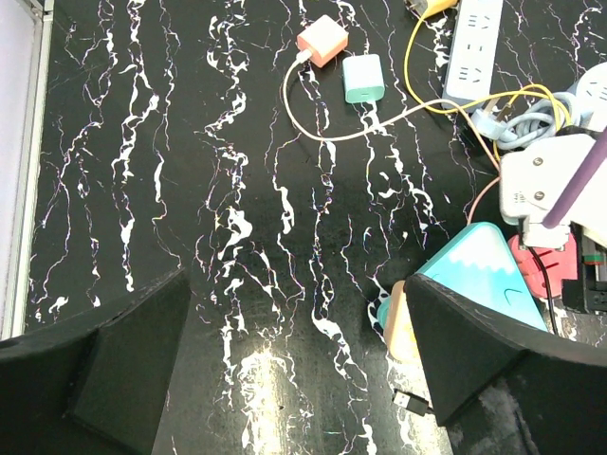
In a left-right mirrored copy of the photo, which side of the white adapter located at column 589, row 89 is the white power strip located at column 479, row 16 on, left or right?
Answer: Right
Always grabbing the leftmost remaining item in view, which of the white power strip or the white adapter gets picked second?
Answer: The white adapter
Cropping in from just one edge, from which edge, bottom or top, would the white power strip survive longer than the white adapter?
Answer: Bottom
